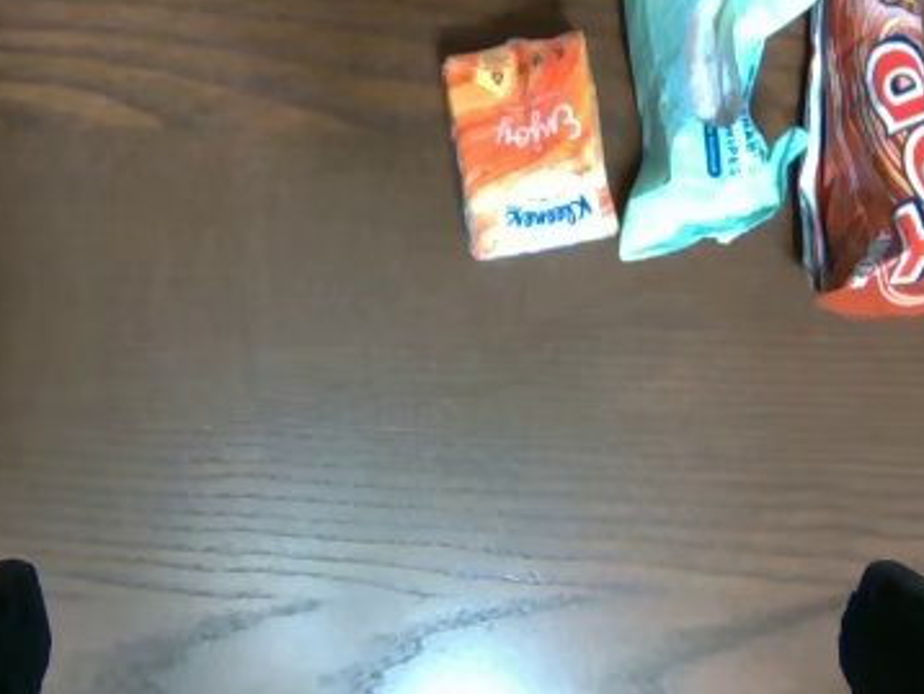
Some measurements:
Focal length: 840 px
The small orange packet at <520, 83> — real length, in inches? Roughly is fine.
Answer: 3 in
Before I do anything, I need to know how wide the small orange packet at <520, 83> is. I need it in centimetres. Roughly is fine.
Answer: 5 cm
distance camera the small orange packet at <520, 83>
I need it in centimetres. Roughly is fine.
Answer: 29 cm
